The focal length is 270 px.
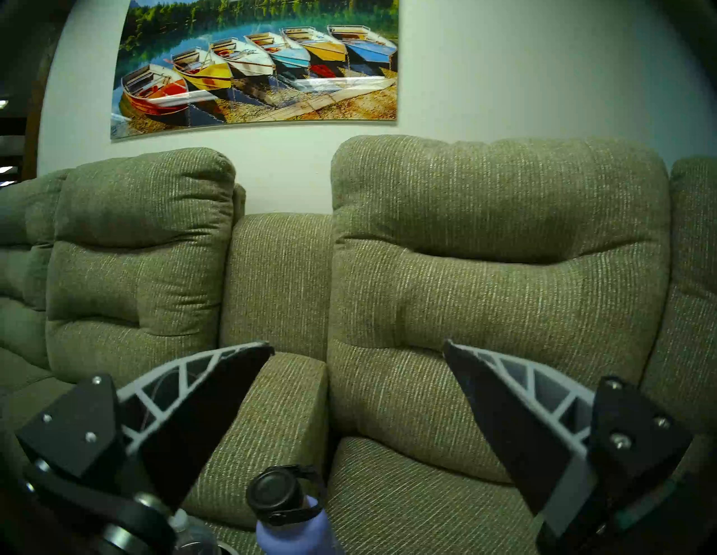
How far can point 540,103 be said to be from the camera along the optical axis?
0.829 metres

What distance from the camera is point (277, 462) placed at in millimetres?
325

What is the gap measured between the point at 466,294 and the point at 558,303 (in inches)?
5.90

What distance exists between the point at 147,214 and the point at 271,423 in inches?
21.98

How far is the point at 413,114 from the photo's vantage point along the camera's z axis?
0.882 meters

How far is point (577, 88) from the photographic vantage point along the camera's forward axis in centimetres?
79.7

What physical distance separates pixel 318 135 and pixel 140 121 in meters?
0.757

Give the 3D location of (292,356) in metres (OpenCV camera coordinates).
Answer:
(-0.137, 0.184, 0.588)

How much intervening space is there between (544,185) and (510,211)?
0.242ft

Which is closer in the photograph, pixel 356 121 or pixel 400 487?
pixel 400 487

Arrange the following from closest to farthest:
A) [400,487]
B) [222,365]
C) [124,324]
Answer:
1. [222,365]
2. [400,487]
3. [124,324]

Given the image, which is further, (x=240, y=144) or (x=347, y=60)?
(x=240, y=144)

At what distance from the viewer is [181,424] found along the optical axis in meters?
0.062

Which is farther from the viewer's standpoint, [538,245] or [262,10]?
[262,10]

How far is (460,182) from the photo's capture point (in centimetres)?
49.0

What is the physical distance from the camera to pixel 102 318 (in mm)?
628

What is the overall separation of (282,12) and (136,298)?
104.9cm

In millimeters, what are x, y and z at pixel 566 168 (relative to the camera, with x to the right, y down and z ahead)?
(370, -182, 423)

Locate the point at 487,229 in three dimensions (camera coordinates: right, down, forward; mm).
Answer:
(248, -80, 494)

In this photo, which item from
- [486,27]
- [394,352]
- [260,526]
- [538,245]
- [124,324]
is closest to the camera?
[260,526]

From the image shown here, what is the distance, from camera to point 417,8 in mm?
783

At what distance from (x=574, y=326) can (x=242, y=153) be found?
1.077 metres

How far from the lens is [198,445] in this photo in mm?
67
